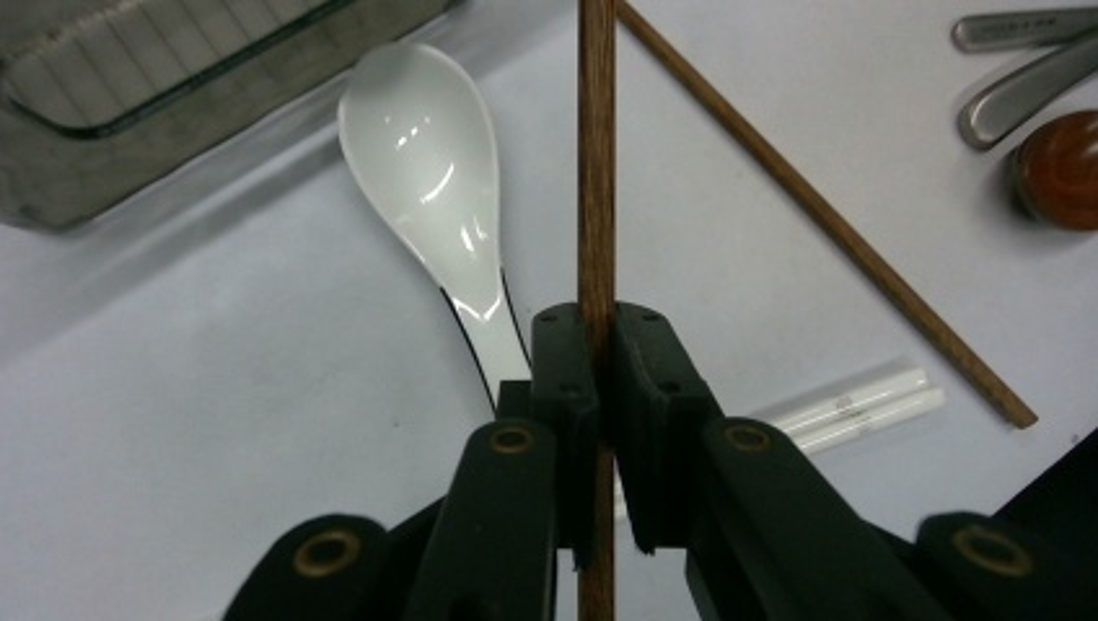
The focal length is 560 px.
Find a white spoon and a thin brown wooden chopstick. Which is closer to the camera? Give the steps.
White spoon: at (418, 138), depth ≈ 16.2 cm
Thin brown wooden chopstick: at (1011, 407), depth ≈ 19.3 cm
Depths: 16.2 < 19.3
Closer: white spoon
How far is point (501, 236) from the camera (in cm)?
17.7
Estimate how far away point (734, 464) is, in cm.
6.5
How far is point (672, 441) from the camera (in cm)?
7.4
